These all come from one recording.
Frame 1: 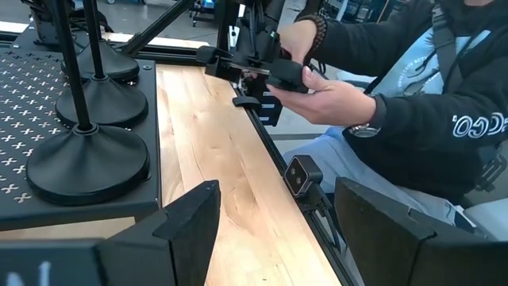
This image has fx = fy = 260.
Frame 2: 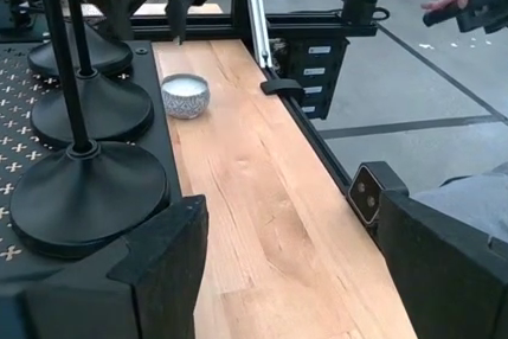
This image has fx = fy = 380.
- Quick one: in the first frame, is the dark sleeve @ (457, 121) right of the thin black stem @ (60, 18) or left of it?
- right
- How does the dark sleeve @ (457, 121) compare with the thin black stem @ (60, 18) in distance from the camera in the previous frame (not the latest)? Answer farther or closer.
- farther
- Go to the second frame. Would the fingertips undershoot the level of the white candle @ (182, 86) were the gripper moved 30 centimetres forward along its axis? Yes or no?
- yes
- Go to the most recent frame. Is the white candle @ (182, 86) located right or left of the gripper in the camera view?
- left
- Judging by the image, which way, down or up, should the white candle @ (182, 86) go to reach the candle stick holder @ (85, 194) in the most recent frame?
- down
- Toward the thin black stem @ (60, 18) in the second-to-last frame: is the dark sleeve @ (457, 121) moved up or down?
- up
